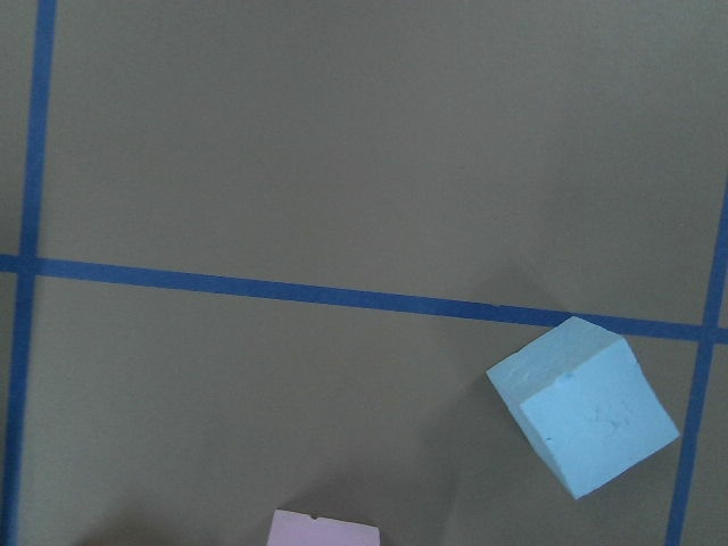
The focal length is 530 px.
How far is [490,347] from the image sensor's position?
312 mm

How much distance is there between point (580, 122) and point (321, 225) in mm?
160

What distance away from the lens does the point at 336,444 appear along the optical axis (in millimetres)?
312

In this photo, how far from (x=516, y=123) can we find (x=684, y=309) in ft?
0.50

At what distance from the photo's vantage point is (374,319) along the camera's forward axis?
307mm

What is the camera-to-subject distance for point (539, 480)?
1.054 feet

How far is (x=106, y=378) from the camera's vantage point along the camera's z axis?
30.2 centimetres

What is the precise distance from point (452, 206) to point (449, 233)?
0.051ft

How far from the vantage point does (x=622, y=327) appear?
316 millimetres

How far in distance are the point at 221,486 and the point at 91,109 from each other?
0.23 meters

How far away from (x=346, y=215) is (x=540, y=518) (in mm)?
219

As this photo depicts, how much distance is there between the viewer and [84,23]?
0.28 meters

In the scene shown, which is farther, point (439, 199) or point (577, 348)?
point (439, 199)

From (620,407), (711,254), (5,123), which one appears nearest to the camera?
(620,407)

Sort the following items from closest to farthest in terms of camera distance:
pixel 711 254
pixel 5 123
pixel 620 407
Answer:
pixel 620 407
pixel 5 123
pixel 711 254

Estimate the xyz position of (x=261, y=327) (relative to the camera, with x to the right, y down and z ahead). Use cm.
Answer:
(-5.9, 3.0, 30.4)

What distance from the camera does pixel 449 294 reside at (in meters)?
0.31

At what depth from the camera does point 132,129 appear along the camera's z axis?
0.29 meters

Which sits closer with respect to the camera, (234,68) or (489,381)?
(234,68)

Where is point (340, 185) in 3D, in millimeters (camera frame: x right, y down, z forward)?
(-13, -51, 299)

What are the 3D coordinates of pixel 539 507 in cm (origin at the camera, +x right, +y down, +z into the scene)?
(10.7, 14.2, 32.3)

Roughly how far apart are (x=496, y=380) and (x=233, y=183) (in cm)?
18.4

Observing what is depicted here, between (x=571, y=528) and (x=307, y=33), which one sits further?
(x=571, y=528)
